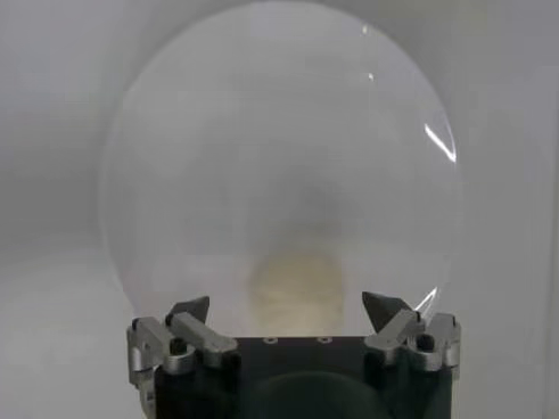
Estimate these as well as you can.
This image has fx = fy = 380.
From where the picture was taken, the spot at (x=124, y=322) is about 28.1 centimetres away.
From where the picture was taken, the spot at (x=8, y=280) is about 25.6 centimetres away.
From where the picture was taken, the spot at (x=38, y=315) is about 26.3 centimetres away.
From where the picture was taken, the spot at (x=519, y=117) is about 40.6 centimetres away.
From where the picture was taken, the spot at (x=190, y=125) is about 28.4 centimetres away.
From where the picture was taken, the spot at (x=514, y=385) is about 41.8 centimetres away.
